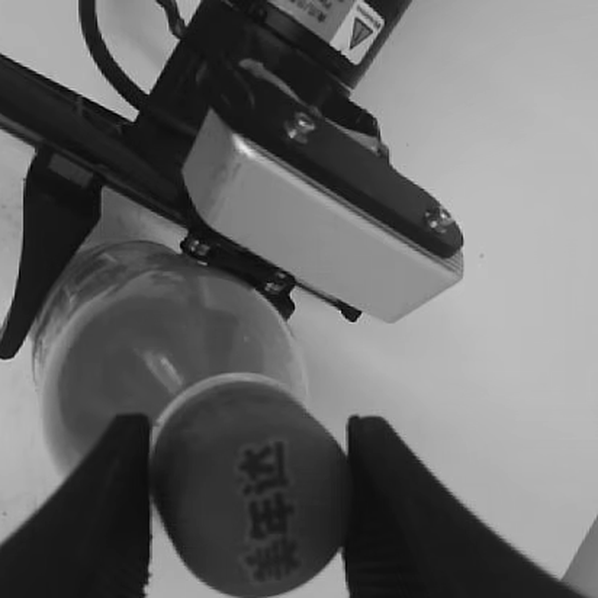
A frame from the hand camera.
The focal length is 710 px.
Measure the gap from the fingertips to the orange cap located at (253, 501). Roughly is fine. 2 centimetres
